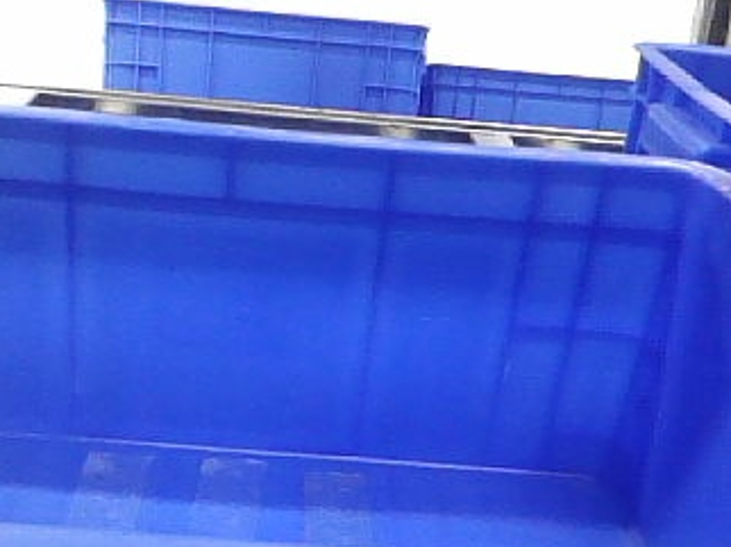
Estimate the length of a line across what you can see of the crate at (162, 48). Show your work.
Real span ≈ 43.0 cm
Opposite edges: (108, 43), (420, 70)
Apparent span = √((420 - 108)² + (70 - 43)²) = 313 px
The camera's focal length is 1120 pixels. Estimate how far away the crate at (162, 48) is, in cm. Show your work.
Depth = focal length × real span / apparent span = 1120 × 43.0 / 313 = 153.9 cm
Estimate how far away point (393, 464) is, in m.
0.551
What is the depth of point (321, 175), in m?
0.482
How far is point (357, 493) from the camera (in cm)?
52.8
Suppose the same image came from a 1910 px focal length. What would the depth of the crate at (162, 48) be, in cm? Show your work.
Depth = focal length × real span / apparent span = 1910 × 43.0 / 313 = 262.4 cm
